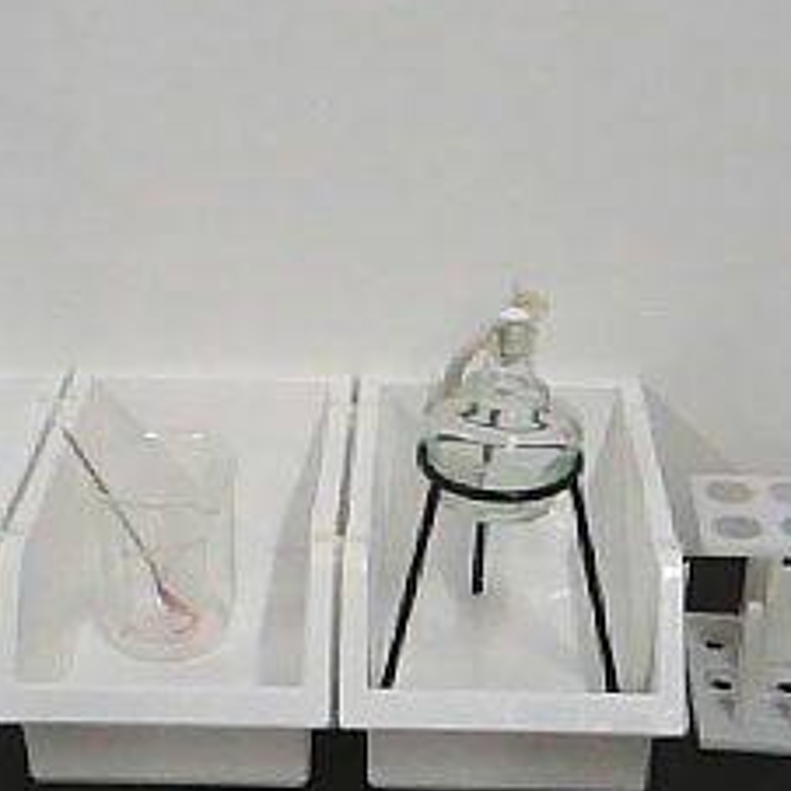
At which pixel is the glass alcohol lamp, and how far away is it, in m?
(502, 421), 0.861 m
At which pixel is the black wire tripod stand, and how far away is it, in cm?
(572, 488), 95.7 cm
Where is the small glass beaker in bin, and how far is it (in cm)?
(173, 498), 96.3 cm
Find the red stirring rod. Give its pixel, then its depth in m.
(180, 603), 0.923 m
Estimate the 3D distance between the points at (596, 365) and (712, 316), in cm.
6.8
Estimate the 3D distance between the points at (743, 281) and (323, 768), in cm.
33.8
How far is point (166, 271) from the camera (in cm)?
93.0
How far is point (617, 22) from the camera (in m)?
0.862
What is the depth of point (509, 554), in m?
0.974
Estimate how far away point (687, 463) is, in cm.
96.6
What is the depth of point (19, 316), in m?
0.939
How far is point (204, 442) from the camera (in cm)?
95.3
